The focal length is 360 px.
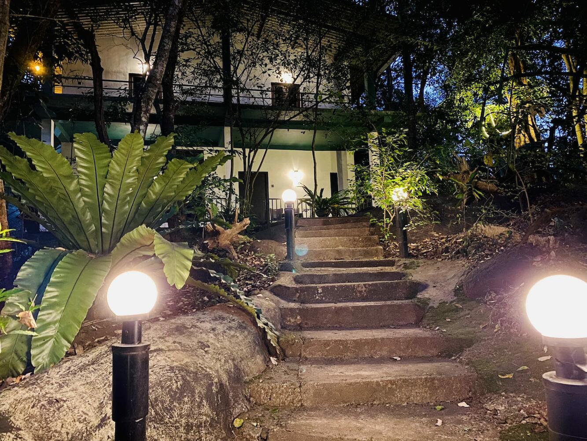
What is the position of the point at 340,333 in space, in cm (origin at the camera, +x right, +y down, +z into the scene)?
(43, 104, 333)

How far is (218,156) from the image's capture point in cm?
277

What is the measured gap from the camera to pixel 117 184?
2480 millimetres

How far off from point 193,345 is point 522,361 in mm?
2142

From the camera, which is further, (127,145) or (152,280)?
(127,145)

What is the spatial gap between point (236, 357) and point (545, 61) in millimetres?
7677

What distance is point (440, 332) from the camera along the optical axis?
315 cm

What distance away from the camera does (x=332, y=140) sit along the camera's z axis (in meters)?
12.7

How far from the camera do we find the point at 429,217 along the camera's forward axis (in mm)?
6742

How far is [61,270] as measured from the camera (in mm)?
1959

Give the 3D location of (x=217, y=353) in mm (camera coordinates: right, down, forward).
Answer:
(-500, 874, 2381)

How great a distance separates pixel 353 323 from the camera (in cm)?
367

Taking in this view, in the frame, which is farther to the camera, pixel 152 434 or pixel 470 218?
pixel 470 218

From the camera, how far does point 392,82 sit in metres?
12.2

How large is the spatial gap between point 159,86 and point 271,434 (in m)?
3.50

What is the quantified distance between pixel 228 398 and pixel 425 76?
8.85m

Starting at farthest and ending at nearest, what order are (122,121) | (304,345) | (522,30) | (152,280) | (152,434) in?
(122,121) → (522,30) → (304,345) → (152,434) → (152,280)

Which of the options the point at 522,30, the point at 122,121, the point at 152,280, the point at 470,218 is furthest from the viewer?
the point at 122,121

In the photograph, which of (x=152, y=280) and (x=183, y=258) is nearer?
(x=152, y=280)

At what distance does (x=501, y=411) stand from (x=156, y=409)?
6.38ft

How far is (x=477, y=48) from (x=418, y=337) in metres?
4.71

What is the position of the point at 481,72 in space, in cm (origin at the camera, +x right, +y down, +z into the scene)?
(327, -256, 630)

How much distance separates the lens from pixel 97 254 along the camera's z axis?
8.34ft
